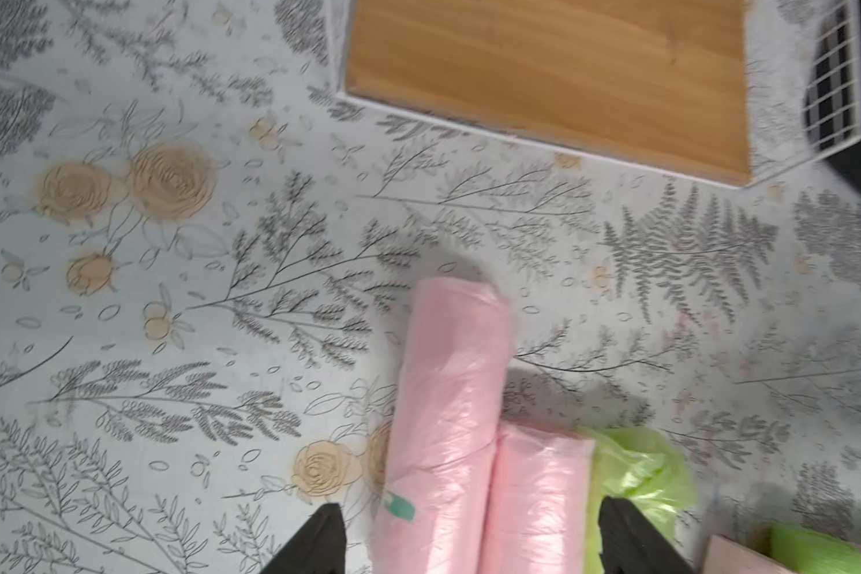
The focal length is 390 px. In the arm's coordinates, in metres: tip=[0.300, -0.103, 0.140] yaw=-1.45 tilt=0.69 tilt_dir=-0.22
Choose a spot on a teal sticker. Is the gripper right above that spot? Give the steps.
Teal sticker: at (399, 504)
Spot straight below the gripper: (418, 449)
Offset right in the picture ≈ -0.008 m
Offset up in the picture ≈ -0.023 m
Picture right, in the arm's axes = (cos(yaw), sin(yaw)) = (cos(-1.45), sin(-1.45)) = (0.121, -0.993)
Picture up, in the arm's axes = (-sin(yaw), cos(yaw)) = (0.993, 0.121)
Move = offset right · picture right + offset up · picture up = -0.008 · (0.121, -0.993) + (-0.023) · (0.993, 0.121) = (-0.024, 0.005) m
Goal = tip + move = (0.300, -0.103) + (-0.024, 0.005) = (0.276, -0.098) m
Length of the move = √((-0.024)² + 0.005²) = 0.025 m
Lined up (within 0.02 m)? 0.025 ≥ 0.02, so no
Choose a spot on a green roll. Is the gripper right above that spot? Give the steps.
Green roll: at (822, 557)
Spot straight below the gripper: (418, 449)
Offset right in the picture ≈ 0.241 m
Offset up in the picture ≈ -0.071 m
Picture right, in the arm's axes = (cos(yaw), sin(yaw)) = (cos(-1.45), sin(-1.45)) = (0.121, -0.993)
Picture up, in the arm's axes = (-sin(yaw), cos(yaw)) = (0.993, 0.121)
Move = offset right · picture right + offset up · picture up = 0.241 · (0.121, -0.993) + (-0.071) · (0.993, 0.121) = (-0.041, -0.248) m
Goal = tip + move = (0.300, -0.103) + (-0.041, -0.248) = (0.259, -0.351) m
Length of the move = √((-0.041)² + (-0.248)²) = 0.251 m
Lined up (within 0.02 m)? 0.251 ≥ 0.02, so no
